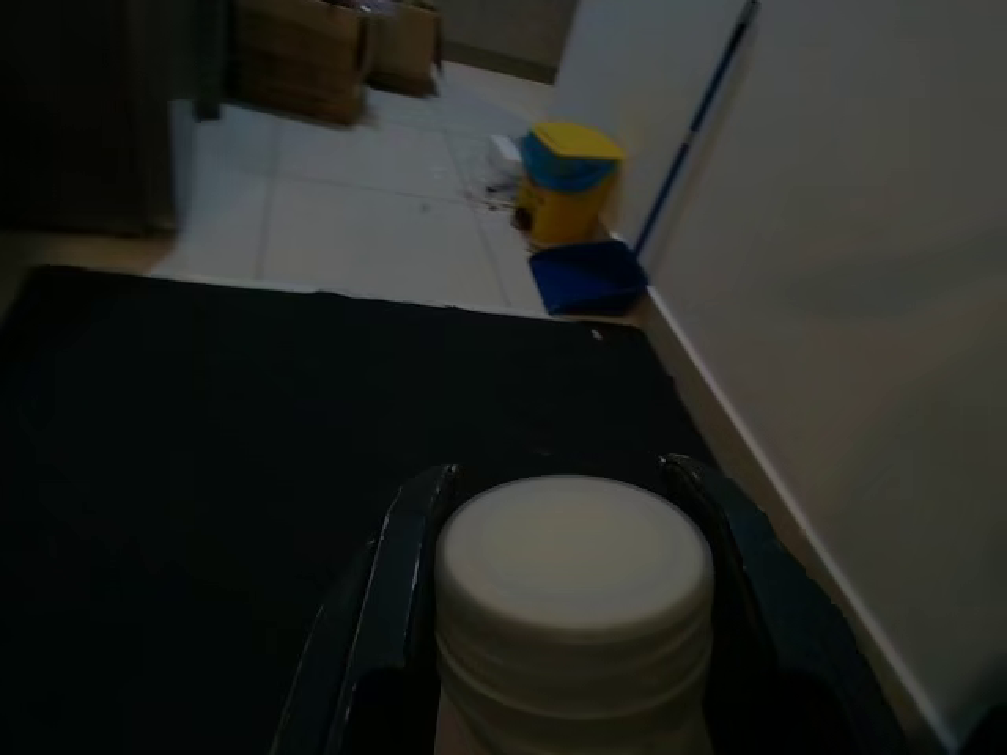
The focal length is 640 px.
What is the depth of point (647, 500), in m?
0.09
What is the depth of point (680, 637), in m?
0.07
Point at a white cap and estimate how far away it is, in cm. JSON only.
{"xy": [575, 587], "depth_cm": 7.0}
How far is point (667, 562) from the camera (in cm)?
7.5
